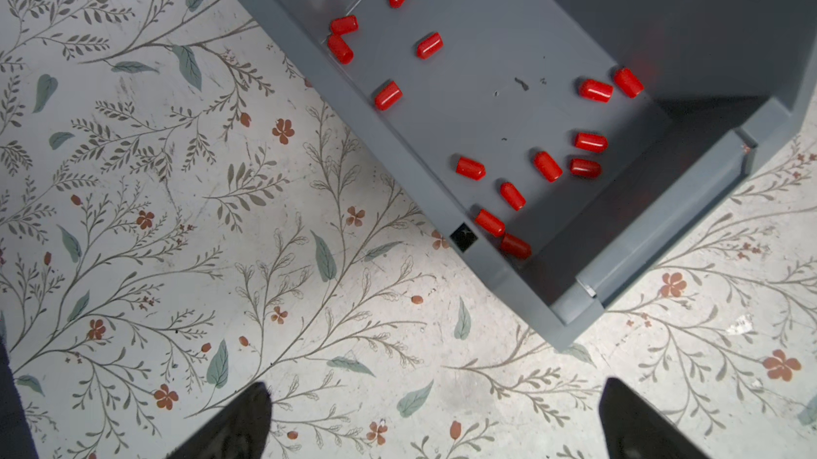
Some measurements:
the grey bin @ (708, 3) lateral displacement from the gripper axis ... Right 4.6 in
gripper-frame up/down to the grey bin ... Up 3.9 in
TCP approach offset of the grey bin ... 3.9 in
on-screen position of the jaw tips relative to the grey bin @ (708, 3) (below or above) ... Below
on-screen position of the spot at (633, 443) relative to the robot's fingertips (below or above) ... Below
